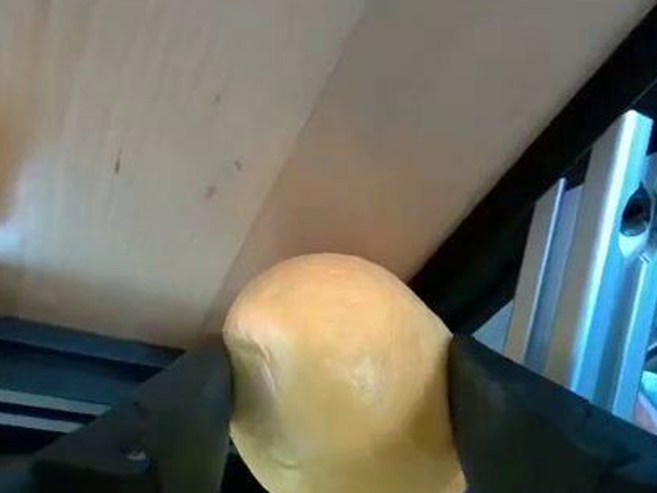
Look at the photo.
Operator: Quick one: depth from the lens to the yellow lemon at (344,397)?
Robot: 3.6in
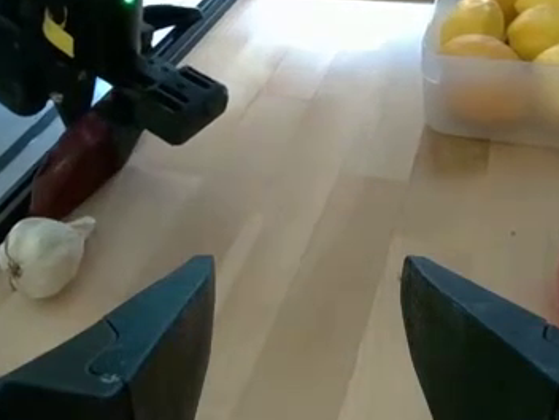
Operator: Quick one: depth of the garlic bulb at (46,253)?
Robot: 11.5in
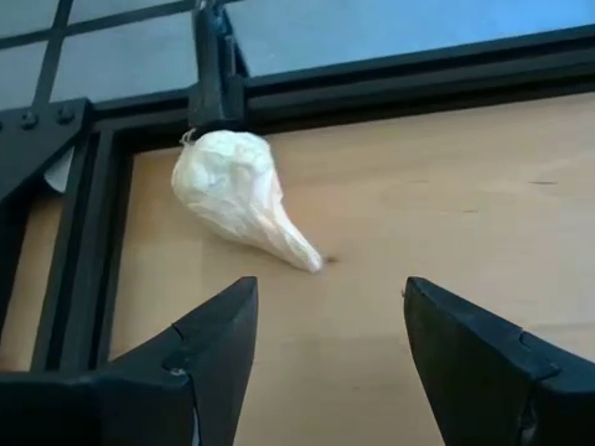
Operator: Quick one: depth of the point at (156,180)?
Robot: 8.0in
